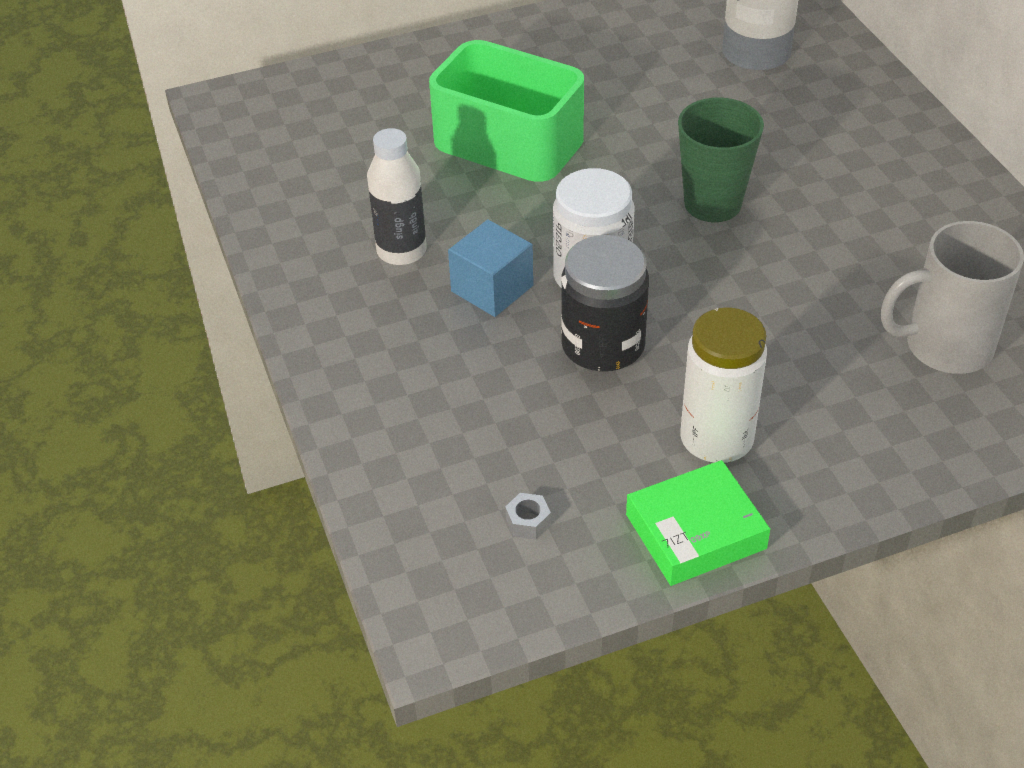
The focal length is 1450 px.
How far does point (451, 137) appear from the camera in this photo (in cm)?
148.8

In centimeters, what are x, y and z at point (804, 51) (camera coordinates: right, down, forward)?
(32.5, -36.9, 161.4)

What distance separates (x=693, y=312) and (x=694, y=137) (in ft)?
0.622

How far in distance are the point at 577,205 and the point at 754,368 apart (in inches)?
9.71

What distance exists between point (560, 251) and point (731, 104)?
233 mm

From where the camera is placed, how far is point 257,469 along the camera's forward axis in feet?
7.784

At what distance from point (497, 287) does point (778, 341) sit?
258mm

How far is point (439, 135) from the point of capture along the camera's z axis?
4.906 ft

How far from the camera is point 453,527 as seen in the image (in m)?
1.177

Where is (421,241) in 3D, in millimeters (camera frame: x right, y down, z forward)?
(-86, -136, 1387)

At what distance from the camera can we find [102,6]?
3414 mm

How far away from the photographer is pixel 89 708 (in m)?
2.138

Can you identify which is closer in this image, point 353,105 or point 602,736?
point 353,105

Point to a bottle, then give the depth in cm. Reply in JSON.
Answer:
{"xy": [396, 200], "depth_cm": 133.4}

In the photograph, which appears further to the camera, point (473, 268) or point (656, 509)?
point (473, 268)

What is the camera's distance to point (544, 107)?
1.521 meters

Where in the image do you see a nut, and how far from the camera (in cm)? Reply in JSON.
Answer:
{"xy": [528, 506], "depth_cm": 117.9}

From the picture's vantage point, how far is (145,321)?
2690 mm

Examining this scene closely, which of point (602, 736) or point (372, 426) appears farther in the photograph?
point (602, 736)
